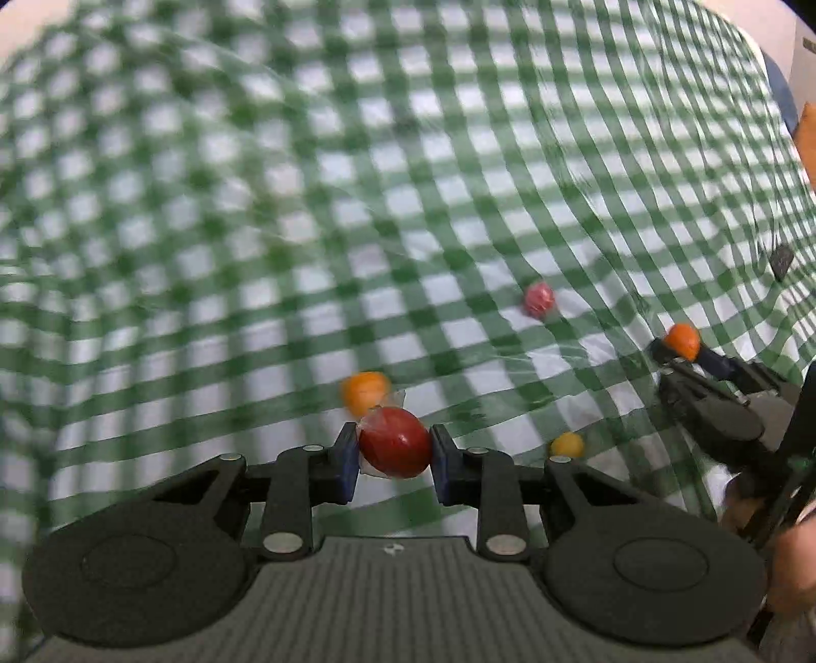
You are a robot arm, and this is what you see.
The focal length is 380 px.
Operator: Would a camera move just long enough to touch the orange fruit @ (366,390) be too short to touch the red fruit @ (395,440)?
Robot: No.
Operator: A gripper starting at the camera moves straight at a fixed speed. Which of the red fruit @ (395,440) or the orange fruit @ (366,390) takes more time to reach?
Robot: The orange fruit.
